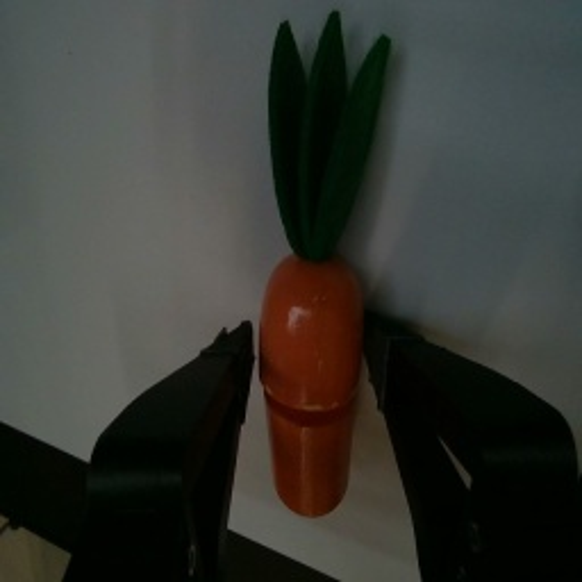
Is there a carrot in view? Yes
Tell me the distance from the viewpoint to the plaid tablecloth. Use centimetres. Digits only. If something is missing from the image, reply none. none
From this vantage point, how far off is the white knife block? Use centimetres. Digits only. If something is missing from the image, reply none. none
